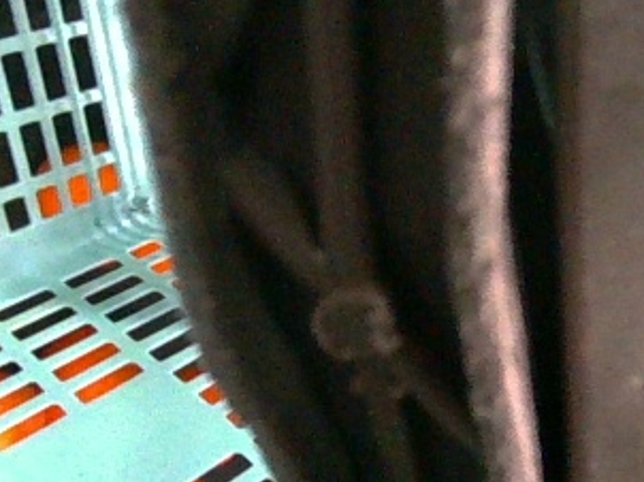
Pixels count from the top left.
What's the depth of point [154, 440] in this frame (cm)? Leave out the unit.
27.1
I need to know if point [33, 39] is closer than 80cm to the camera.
Yes.
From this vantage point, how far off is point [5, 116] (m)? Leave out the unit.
0.328
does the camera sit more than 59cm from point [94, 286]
No.
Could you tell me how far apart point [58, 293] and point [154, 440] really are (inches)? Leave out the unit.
3.8
